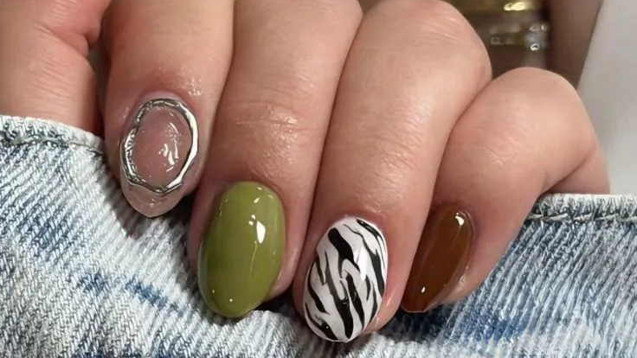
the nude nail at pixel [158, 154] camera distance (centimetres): 15.1
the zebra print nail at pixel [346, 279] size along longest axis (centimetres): 1.3
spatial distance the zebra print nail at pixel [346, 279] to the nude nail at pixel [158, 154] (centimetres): 2.5
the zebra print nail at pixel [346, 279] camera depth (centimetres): 14.6
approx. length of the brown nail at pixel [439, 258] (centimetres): 1.3
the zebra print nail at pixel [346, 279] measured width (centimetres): 0.8
